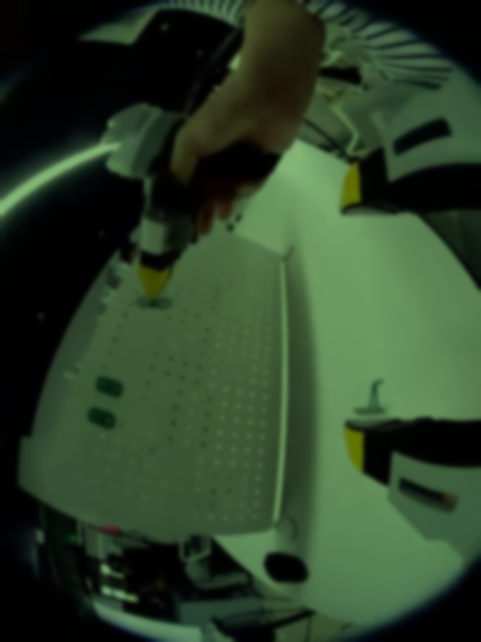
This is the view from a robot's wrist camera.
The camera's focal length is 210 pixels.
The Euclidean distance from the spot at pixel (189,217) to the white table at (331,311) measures 0.292 m.
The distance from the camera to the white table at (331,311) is 0.360 m.
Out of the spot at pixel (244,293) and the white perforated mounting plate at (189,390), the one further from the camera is the spot at pixel (244,293).
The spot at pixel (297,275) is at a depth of 0.522 m.
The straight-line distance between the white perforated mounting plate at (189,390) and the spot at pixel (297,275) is 0.374 m.
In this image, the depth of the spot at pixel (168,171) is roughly 0.124 m.
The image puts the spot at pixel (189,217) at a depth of 0.159 m.
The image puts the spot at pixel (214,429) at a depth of 0.307 m.
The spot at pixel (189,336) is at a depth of 0.372 m.
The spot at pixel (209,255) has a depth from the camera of 0.500 m.
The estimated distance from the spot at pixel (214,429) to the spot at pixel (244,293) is 0.300 m.
